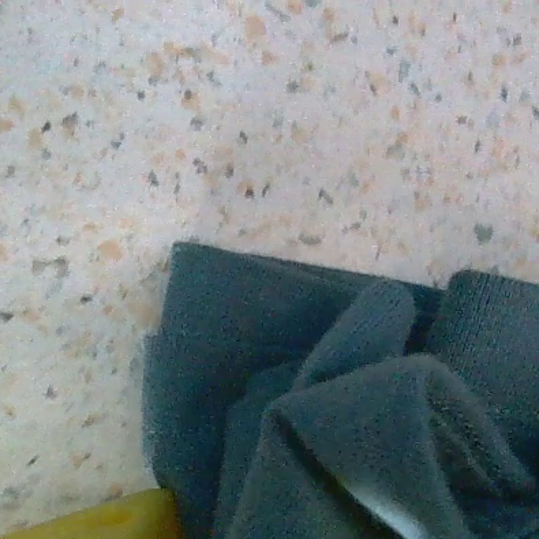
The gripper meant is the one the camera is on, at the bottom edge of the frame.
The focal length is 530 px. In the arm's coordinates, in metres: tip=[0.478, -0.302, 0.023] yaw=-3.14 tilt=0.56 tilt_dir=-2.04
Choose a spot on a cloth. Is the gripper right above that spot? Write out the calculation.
Cloth: at (351, 426)
Going straight down, the gripper lands at: (289, 521)
Offset right in the image ~ 0.000 m
Offset up in the image ~ 0.021 m
Image right, in the arm's axes = (cos(yaw), sin(yaw)) = (cos(-3.14), sin(-3.14)) = (-1.000, -0.002)
Image up, in the arm's axes = (-sin(yaw), cos(yaw)) = (0.002, -1.000)
Move = offset right * image right + offset up * image up = 0.000 * (-1.000, -0.002) + 0.021 * (0.002, -1.000) = (0.000, -0.021) m
Target = tip + move = (0.478, -0.302) + (0.000, -0.021) = (0.478, -0.323) m
Length of the move = sqrt(0.000**2 + (-0.021)**2) = 0.021 m
Lined up (within 0.02 m)? 0.021 >= 0.02, so no
